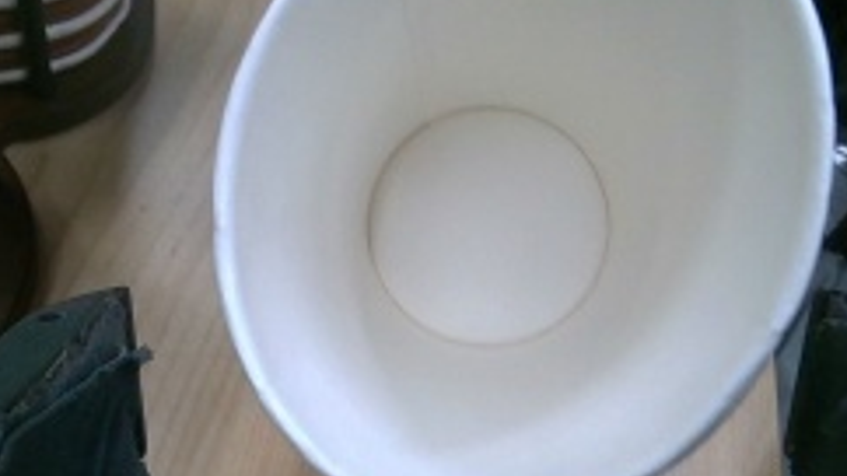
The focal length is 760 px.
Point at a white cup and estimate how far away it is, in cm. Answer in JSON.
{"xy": [526, 148], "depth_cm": 13.3}
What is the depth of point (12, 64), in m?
0.217
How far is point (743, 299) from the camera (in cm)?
9.3
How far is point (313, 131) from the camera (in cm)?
11.2
